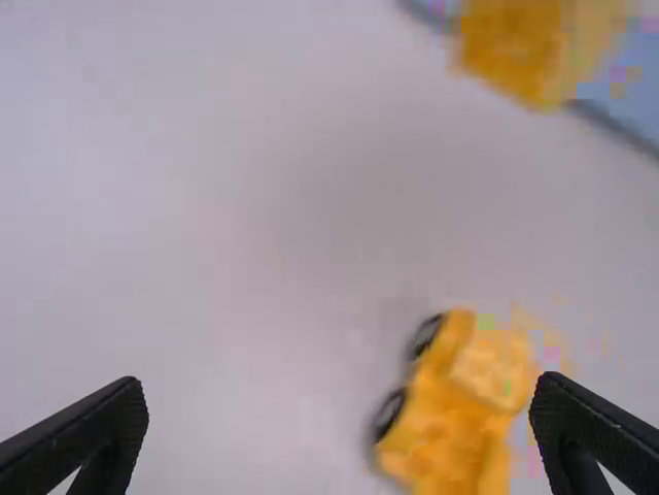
1. How far is the car at pixel <440, 428> from where the picture was taken?
~18.6 cm
2. The car at pixel <440, 428> — left of the gripper or not? Reply YES or NO.
NO
3. up/down in my cam frame to face the car at pixel <440, 428>
Down
